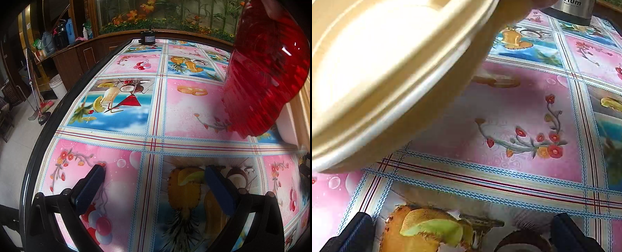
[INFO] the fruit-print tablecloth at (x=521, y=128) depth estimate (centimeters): 16.1
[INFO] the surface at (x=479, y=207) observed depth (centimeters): 11.7
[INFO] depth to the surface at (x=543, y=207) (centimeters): 11.7
